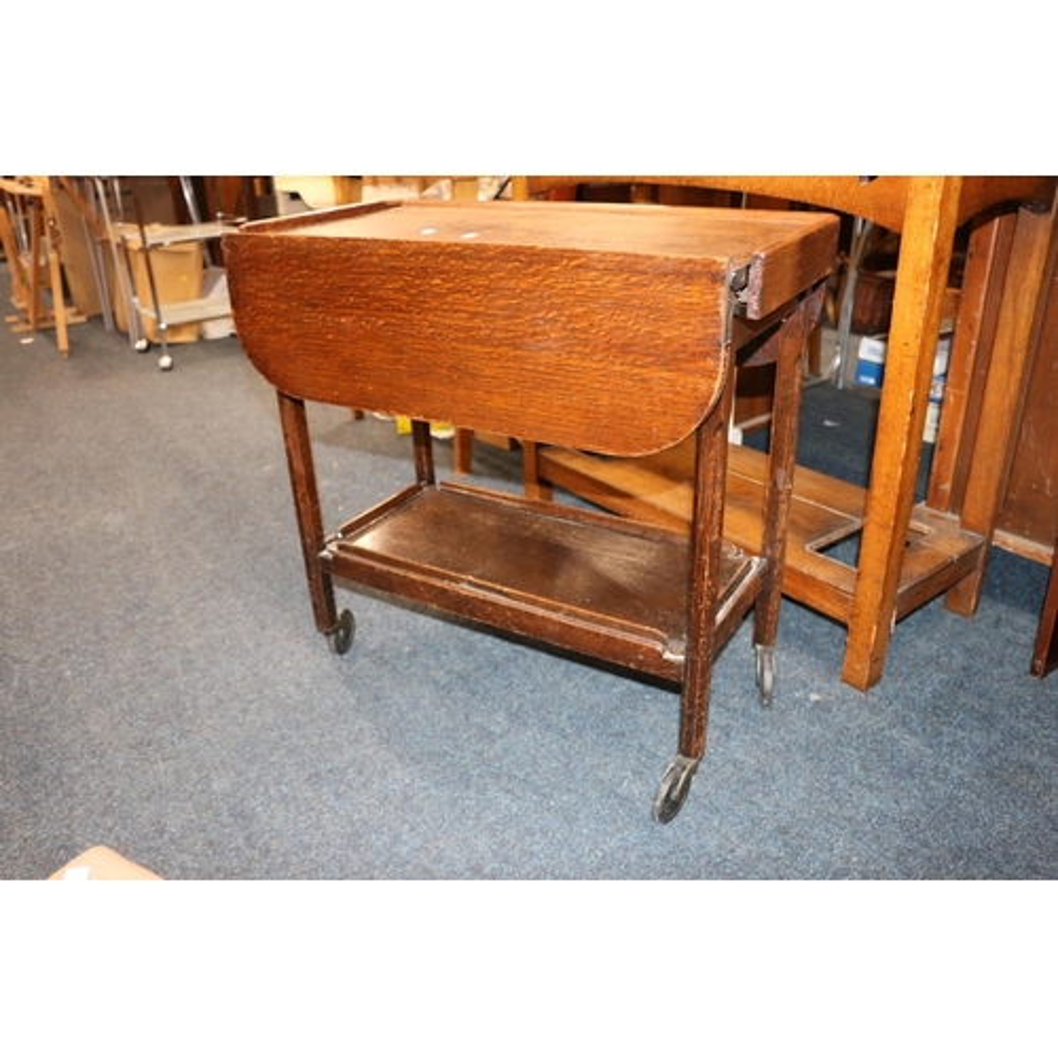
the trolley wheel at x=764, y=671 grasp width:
2cm
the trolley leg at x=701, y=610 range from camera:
183cm
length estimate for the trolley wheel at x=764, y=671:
8cm
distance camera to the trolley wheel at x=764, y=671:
213cm
